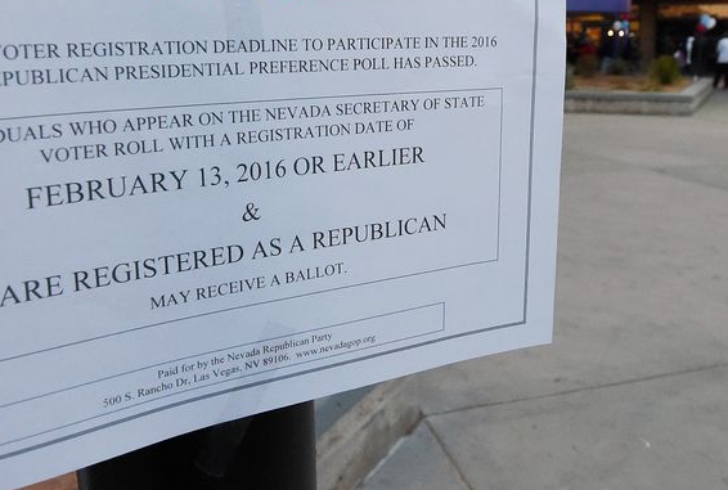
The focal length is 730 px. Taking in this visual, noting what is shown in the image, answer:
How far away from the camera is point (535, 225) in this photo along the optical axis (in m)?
0.97

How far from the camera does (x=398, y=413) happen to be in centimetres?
290

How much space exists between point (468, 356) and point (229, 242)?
32 cm

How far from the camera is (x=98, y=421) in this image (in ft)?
2.54

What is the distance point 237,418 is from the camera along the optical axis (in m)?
0.86

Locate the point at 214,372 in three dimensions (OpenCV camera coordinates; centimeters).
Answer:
(-16, 13, 83)

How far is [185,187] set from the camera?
762mm

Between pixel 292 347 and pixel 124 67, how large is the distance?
36 centimetres

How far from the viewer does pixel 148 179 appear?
0.74m

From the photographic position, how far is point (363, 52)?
0.80m

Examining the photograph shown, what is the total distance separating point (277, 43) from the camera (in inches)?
29.8

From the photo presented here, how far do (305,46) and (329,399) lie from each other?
2.05 meters

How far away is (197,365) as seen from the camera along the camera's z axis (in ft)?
2.67

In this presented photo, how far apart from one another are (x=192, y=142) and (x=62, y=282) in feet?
0.59

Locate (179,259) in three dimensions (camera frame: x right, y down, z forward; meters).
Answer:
(-0.19, 0.01, 0.78)

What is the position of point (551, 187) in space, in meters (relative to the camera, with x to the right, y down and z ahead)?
(0.25, -0.08, 0.97)
